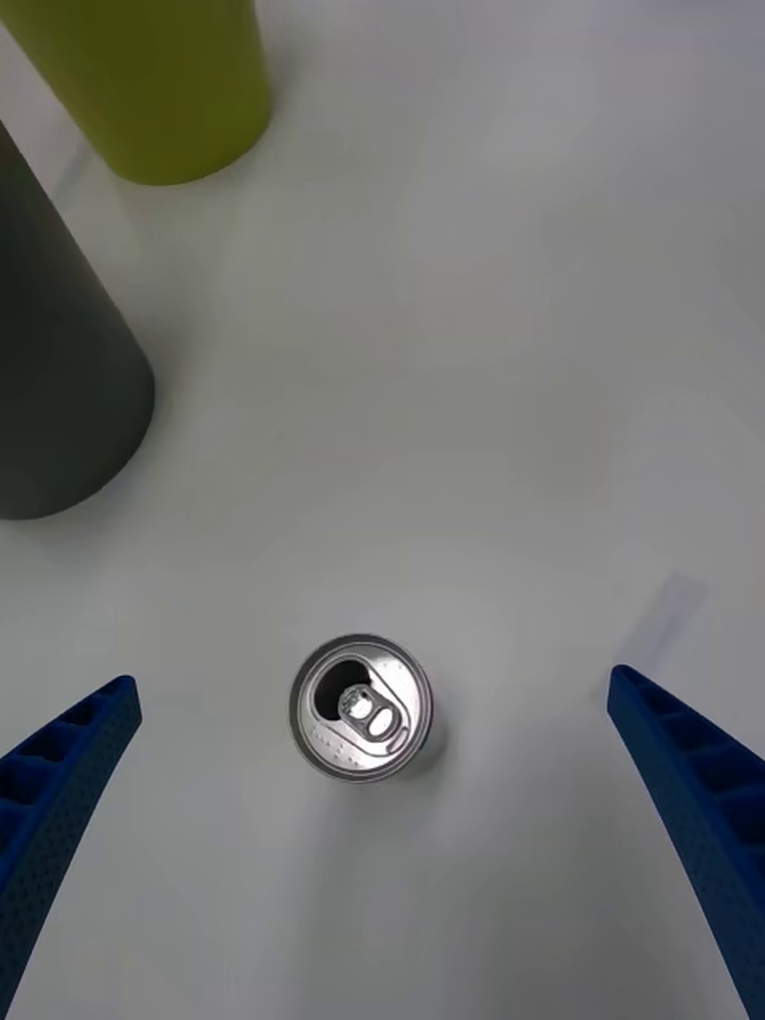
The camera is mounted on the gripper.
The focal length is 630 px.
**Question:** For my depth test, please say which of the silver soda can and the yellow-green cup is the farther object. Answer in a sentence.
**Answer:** Ranking the silver soda can and the yellow-green cup by depth, the farther comes out as the yellow-green cup.

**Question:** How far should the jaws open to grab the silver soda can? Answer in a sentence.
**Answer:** The real-world width of the silver soda can is close to 5.2 cm.

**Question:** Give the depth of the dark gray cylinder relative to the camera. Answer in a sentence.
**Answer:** Relative to the camera, the dark gray cylinder sits at a depth of 34.8 cm.

